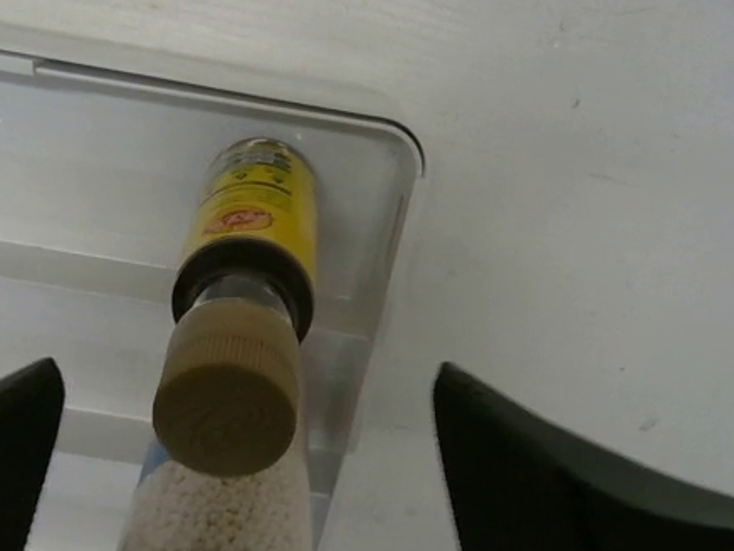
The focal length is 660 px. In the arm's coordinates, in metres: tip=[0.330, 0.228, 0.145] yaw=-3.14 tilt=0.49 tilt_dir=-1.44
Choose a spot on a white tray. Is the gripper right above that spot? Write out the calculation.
White tray: pixel (392, 162)
Where the gripper would land: (246, 377)
Gap right in the picture ≈ 0.042 m
Gap up in the picture ≈ 0.025 m
Picture right, in the arm's axes = (cos(yaw), sin(yaw)) = (cos(-3.14), sin(-3.14)) = (-1.000, -0.002)
Picture up, in the arm's axes = (-sin(yaw), cos(yaw)) = (0.002, -1.000)
Move = gap right × picture right + gap up × picture up = 0.042 × (-1.000, -0.002) + 0.025 × (0.002, -1.000) = (-0.042, -0.025) m
New position = tip + move = (0.330, 0.228) + (-0.042, -0.025) = (0.288, 0.203) m
Length of the move = √((-0.042)² + (-0.025)²) = 0.049 m
Lined up (within 0.02 m)? 0.049 ≥ 0.02, so no
